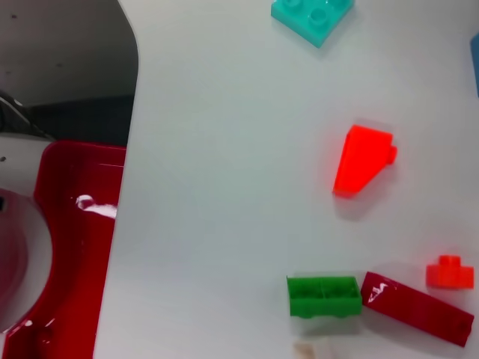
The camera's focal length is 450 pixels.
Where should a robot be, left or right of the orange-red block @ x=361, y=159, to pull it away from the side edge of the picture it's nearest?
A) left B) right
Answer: A
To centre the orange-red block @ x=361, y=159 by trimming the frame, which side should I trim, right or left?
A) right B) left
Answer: B
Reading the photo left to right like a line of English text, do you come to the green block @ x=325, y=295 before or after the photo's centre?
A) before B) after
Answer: B
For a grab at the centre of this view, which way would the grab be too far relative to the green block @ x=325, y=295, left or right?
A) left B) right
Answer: A
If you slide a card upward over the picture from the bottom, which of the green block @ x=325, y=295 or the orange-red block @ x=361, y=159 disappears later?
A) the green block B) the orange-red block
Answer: B
